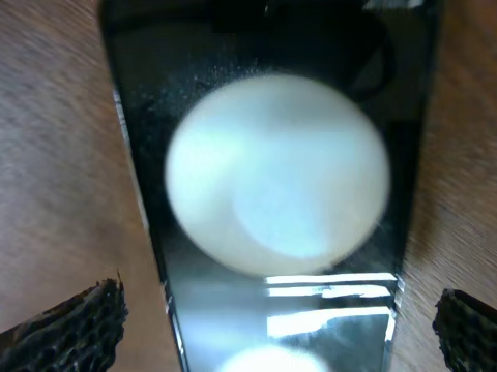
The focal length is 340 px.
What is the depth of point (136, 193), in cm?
9.4
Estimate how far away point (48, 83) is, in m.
0.081
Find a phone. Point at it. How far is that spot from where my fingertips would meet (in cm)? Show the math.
Where the fingertips would meet: pixel (283, 305), depth ≈ 9.5 cm
Phone: pixel (186, 45), depth ≈ 7.6 cm
Forward = object depth - fingertip depth = 7.6 - 9.5 = -1.9 cm
Right of the fingertips ≈ -2.2 cm
Down from the fingertips ≈ -6.6 cm
Distance = √(forward² + right² + down²) = √((-1.9)² + (-2.2)² + (-6.6)²) = 7.2 cm
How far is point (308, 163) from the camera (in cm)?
8.6
